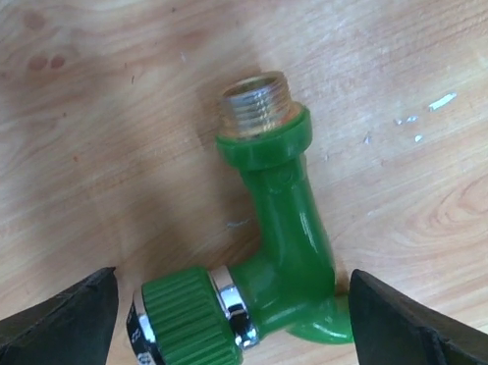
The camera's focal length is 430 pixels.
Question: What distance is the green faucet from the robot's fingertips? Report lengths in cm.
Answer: 2.4 cm

